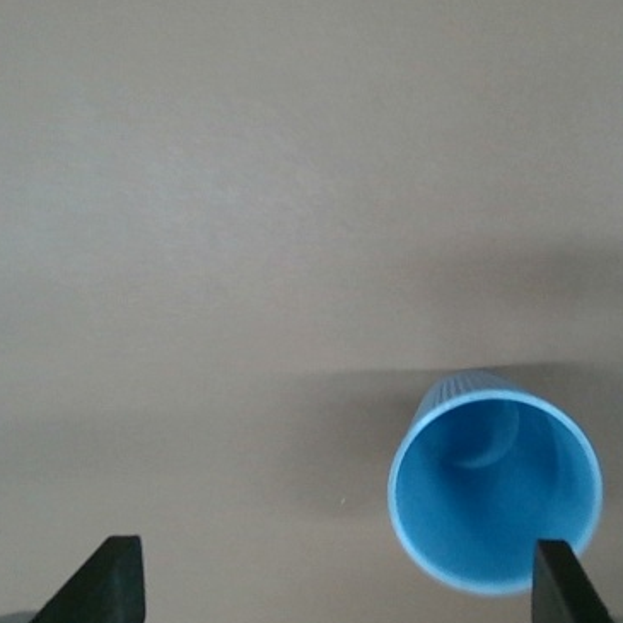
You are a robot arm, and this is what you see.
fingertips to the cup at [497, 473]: 8 inches.
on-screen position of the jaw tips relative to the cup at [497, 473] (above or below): Below.
